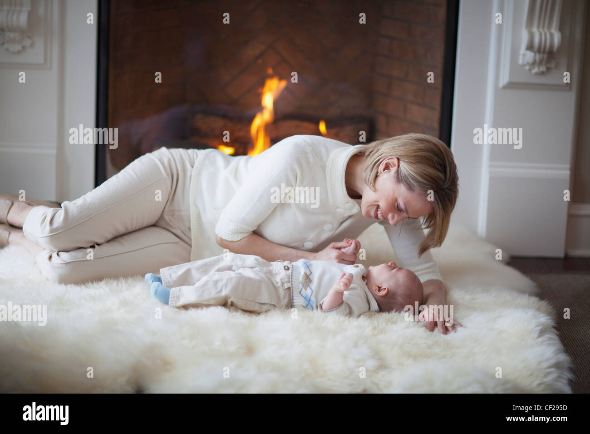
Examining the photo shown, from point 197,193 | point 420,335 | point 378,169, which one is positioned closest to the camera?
point 420,335

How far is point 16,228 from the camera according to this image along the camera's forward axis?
5.57 feet

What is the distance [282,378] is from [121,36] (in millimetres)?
2110

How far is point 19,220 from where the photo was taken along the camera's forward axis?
5.41 ft

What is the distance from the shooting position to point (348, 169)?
136 cm

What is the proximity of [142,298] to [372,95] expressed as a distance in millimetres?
1784

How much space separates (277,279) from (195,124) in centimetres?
156

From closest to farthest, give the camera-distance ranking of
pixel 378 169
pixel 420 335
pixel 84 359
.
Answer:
pixel 84 359 → pixel 420 335 → pixel 378 169

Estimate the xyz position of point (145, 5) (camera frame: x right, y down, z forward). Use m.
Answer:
(-0.75, -1.06, 2.41)

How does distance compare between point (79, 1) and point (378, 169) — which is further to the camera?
point (79, 1)

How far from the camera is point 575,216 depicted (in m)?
2.39

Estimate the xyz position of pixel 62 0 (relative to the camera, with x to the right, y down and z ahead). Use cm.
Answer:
(-109, -102, 226)

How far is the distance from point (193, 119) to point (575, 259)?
6.64 ft

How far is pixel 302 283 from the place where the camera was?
4.00 feet

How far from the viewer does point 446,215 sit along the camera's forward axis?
1234mm

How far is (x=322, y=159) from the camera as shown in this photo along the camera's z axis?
4.55 ft

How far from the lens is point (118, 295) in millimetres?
1243

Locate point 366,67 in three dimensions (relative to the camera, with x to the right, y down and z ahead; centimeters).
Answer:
(38, -79, 255)

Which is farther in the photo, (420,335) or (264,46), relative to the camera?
(264,46)

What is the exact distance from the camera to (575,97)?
2.27 m

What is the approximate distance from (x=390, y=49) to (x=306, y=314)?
1.83 meters

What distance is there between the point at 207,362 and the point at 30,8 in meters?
2.07
